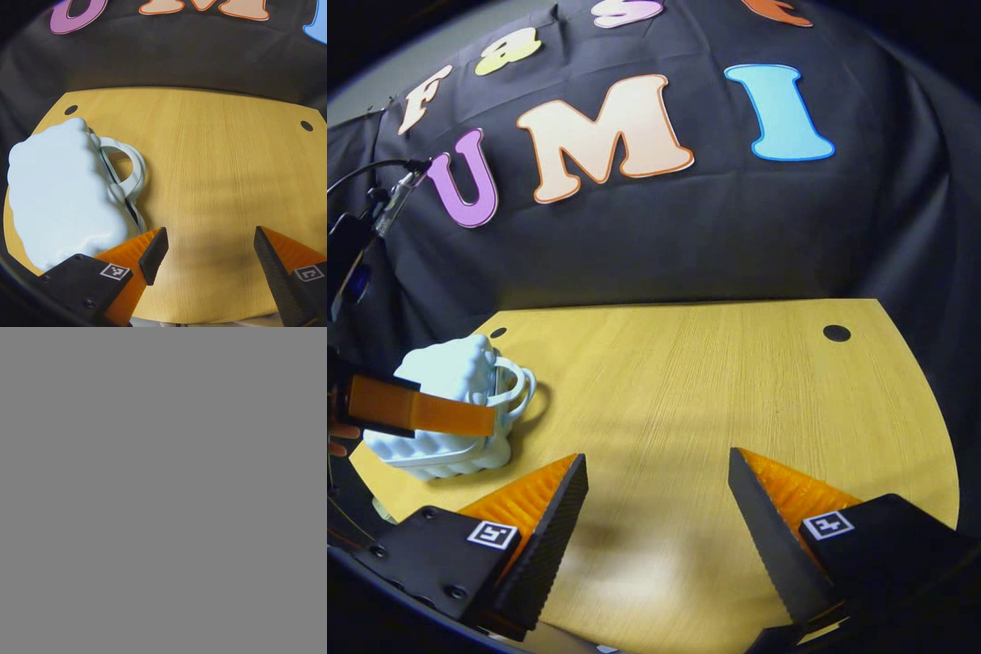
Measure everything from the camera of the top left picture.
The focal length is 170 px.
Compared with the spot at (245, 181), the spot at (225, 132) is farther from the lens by eight centimetres.
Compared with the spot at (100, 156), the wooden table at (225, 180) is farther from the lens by five centimetres.
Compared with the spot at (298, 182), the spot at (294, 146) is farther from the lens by six centimetres.
